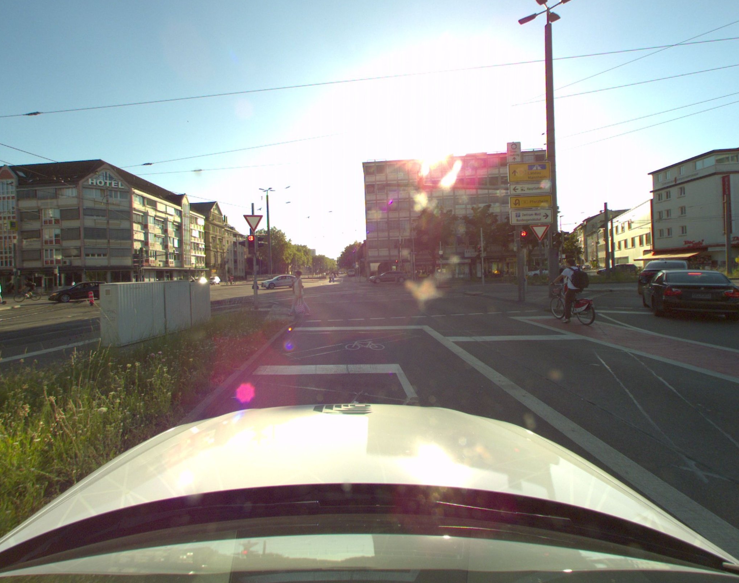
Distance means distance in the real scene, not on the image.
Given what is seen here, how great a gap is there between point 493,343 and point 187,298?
662 cm

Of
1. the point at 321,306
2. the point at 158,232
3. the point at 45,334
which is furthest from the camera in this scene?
the point at 158,232

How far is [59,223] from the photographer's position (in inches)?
1901

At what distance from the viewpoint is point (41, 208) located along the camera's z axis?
47.6 m

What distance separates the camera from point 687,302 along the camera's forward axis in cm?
1043

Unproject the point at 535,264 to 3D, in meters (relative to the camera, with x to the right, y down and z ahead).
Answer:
(25.96, -4.38, 57.90)

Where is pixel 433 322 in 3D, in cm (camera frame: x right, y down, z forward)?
(180, 87, 1029)

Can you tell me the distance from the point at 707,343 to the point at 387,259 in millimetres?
51336

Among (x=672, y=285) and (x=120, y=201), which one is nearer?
(x=672, y=285)

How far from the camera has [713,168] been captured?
50.0 m

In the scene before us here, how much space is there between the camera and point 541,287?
2453 cm

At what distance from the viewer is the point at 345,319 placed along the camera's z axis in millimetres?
11317

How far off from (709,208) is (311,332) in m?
64.4

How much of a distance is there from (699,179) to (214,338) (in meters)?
68.4

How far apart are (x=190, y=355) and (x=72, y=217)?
6118cm

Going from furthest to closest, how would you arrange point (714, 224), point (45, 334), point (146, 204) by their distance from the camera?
point (146, 204)
point (714, 224)
point (45, 334)

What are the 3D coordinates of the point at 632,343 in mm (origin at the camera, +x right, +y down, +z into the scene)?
(5089, 990, 7433)

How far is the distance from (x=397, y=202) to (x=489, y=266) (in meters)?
18.3

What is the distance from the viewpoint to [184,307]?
7388 millimetres

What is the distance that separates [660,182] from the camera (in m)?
58.7

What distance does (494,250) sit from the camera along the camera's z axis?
190 feet

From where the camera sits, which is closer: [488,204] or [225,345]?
[225,345]

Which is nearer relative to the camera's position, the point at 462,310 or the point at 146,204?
the point at 462,310
